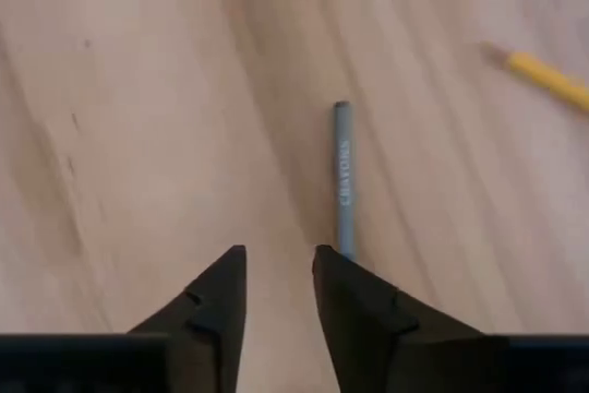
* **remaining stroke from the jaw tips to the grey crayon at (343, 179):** 3 inches
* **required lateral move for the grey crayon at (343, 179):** Right
